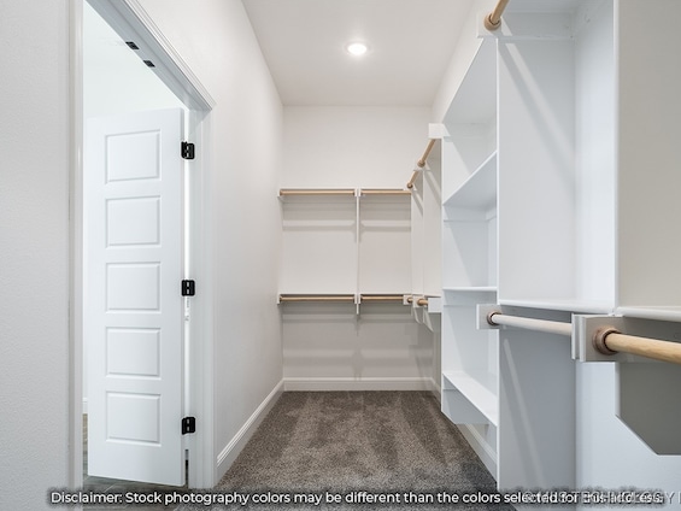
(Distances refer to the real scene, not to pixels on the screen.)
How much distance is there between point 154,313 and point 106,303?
31 cm

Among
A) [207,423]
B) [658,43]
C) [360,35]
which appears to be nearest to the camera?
[658,43]

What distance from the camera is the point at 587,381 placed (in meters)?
1.31

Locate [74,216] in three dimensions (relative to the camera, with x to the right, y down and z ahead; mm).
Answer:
(-692, -102, 1134)

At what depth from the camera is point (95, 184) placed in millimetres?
2258

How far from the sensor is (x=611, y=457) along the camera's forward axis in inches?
48.3

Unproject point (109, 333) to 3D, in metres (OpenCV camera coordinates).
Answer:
(-1.18, 0.40, 2.23)

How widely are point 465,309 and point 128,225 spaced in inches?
68.9

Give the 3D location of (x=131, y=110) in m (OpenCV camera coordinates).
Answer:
(-1.59, -1.11, 3.32)

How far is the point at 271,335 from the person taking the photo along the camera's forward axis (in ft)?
11.5

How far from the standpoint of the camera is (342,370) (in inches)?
157

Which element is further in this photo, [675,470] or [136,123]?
[136,123]

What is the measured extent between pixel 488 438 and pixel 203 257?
1.72 metres

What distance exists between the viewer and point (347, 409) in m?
3.33

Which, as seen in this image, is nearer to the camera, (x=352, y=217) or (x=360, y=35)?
(x=360, y=35)

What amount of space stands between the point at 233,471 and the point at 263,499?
0.32 metres

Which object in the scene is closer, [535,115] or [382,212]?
[535,115]

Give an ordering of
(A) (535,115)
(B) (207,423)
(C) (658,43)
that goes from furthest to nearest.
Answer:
(B) (207,423), (A) (535,115), (C) (658,43)

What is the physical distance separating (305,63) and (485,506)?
3.09 meters

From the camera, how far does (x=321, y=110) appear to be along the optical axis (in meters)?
4.06

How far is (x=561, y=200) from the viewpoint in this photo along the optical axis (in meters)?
1.32

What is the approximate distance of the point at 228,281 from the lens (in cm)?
231

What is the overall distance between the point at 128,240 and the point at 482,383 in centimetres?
186
